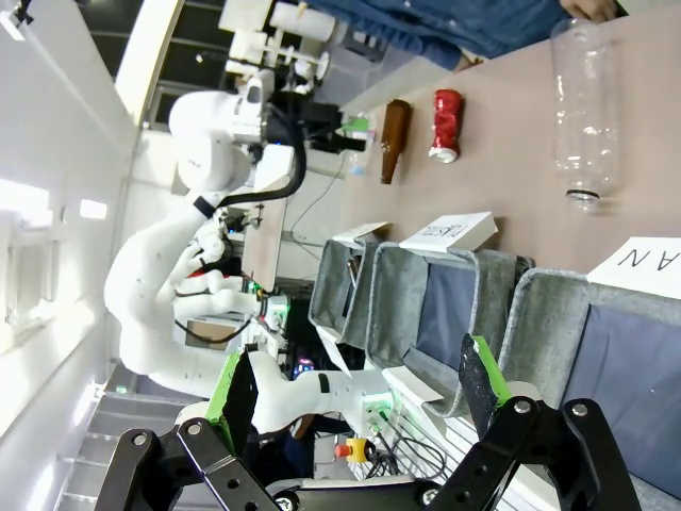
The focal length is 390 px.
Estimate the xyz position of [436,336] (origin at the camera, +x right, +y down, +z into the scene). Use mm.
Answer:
(166, 127, 652)

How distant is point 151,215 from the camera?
17.055ft

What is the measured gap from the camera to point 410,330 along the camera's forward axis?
0.706 metres

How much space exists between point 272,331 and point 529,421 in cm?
207.3

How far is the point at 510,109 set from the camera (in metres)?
0.541

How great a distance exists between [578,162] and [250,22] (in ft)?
19.047

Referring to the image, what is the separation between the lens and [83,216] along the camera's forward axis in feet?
11.268

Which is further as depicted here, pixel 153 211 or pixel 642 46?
pixel 153 211

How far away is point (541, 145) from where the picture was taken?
47.9 cm

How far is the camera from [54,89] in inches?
85.02

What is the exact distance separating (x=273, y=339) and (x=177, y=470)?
2.019 meters

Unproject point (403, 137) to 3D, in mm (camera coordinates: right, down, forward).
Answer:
(142, -287, 843)

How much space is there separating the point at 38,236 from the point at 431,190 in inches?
120.95

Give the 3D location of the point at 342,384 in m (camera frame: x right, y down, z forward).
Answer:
(0.002, 0.313, 0.972)

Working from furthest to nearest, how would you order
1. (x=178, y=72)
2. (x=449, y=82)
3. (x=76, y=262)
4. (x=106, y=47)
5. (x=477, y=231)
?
(x=178, y=72), (x=106, y=47), (x=76, y=262), (x=449, y=82), (x=477, y=231)

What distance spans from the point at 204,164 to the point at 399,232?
435mm

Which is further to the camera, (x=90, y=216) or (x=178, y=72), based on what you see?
(x=178, y=72)

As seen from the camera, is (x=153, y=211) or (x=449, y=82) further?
(x=153, y=211)

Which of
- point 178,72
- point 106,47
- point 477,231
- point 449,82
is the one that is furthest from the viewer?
point 178,72

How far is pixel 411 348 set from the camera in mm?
700

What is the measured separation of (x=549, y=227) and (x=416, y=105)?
0.482 meters

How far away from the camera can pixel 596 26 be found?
1.222 ft

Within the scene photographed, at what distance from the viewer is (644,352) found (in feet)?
1.001
